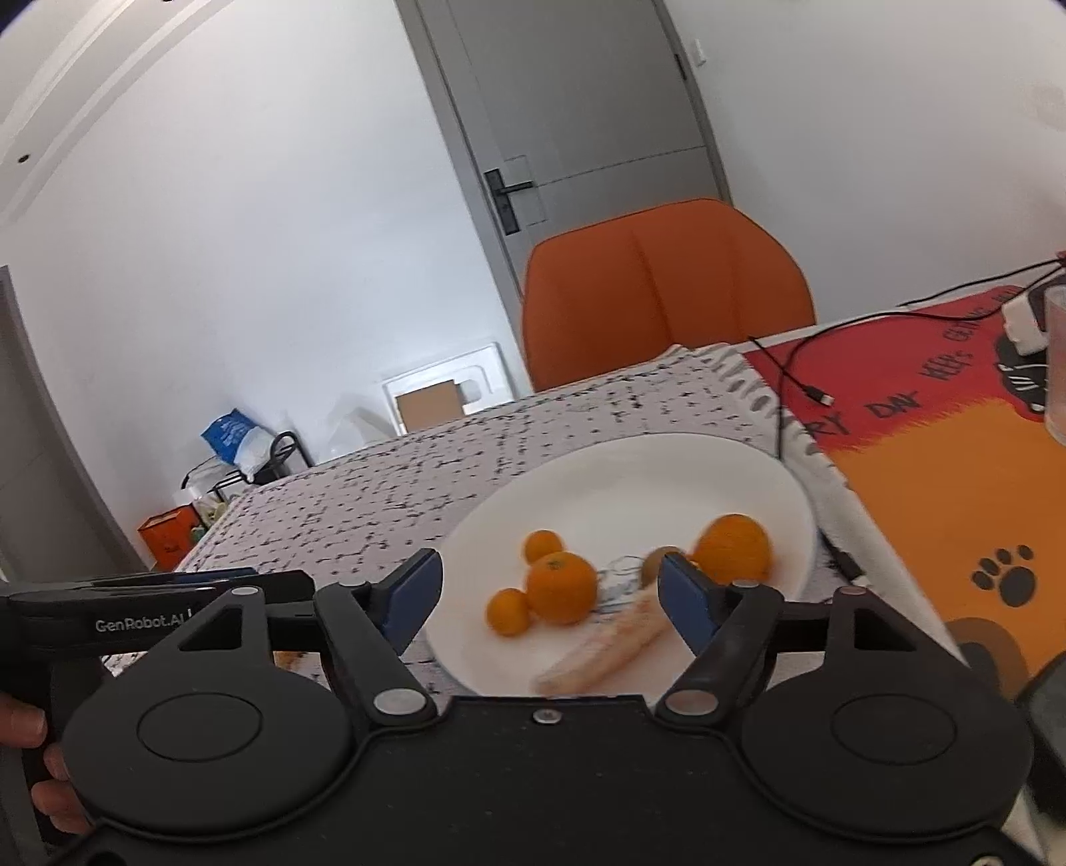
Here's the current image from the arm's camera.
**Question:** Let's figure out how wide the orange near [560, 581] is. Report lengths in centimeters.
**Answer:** Around 4 cm, I'd say.

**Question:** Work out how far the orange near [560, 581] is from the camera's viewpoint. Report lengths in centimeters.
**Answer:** Somewhere near 24 cm.

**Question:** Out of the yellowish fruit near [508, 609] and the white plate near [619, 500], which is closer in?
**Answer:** The yellowish fruit sits closer.

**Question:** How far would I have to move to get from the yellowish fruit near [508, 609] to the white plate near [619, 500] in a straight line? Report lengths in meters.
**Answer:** The distance is about 0.11 m.

